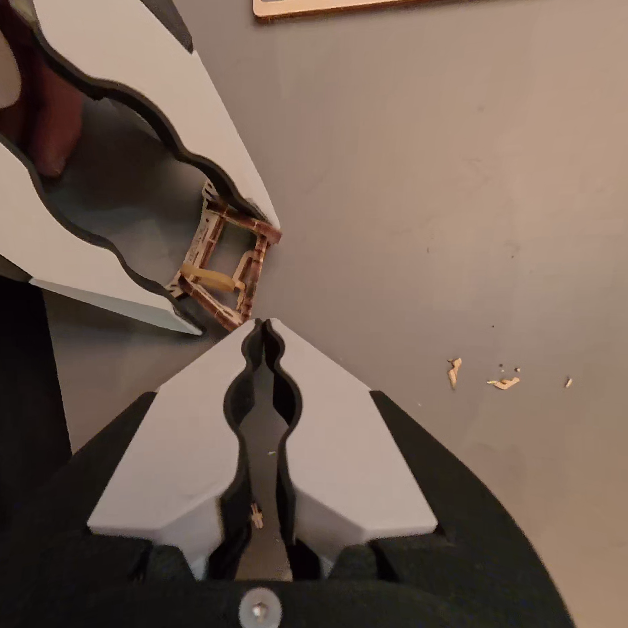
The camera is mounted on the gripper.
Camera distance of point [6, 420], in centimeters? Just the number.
15.5
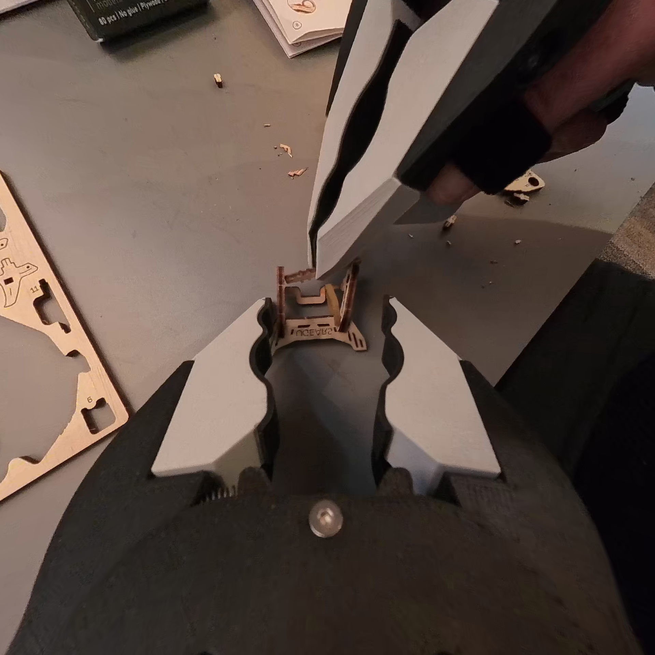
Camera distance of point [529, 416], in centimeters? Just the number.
15.2
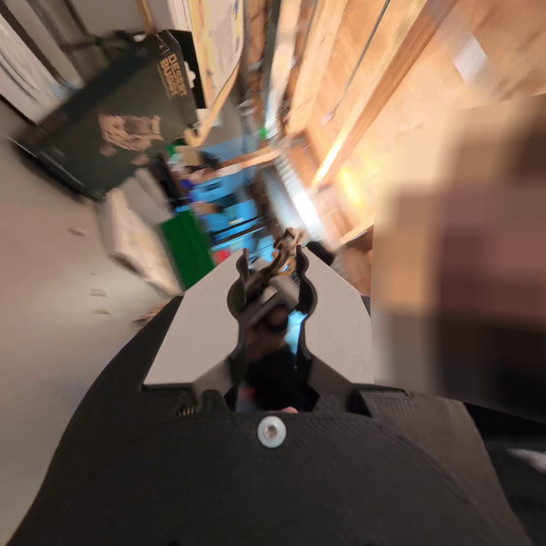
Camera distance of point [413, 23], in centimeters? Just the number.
196.9
